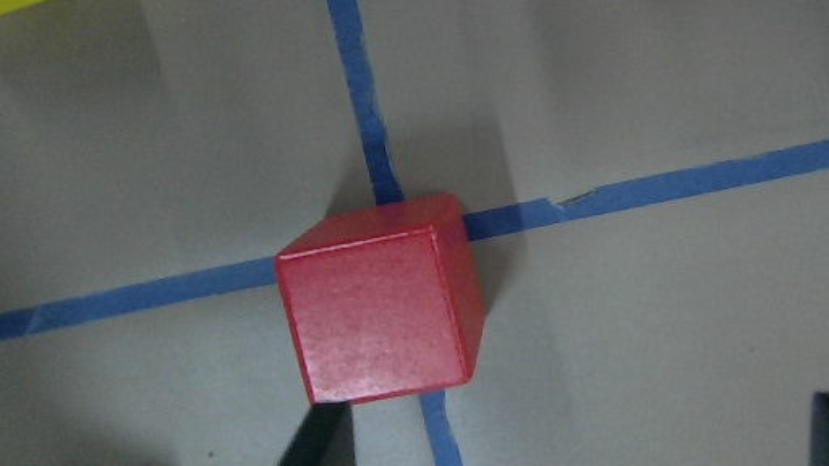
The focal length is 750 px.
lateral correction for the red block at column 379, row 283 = left
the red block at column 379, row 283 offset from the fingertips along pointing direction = 6 centimeters
